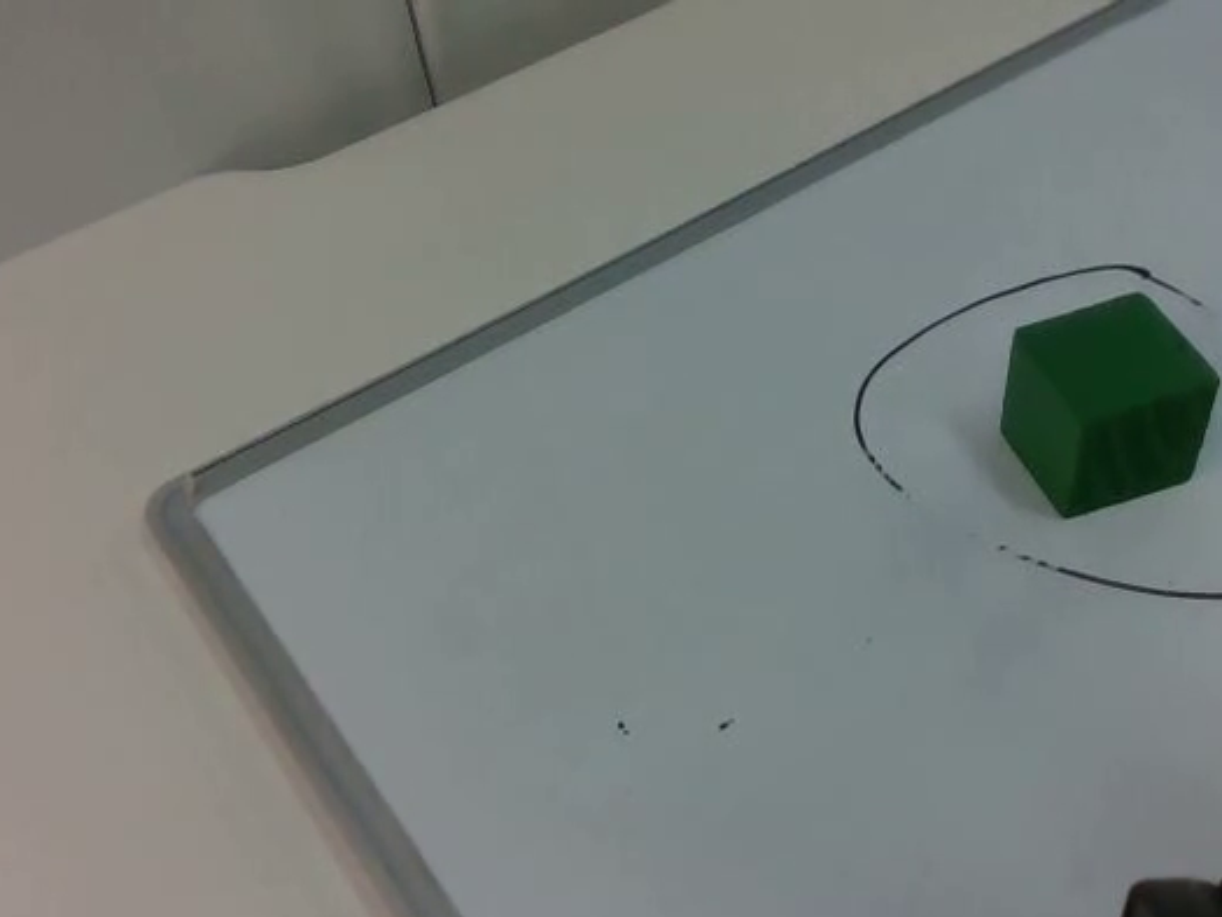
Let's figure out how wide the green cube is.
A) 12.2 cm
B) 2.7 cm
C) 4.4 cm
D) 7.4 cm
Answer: D
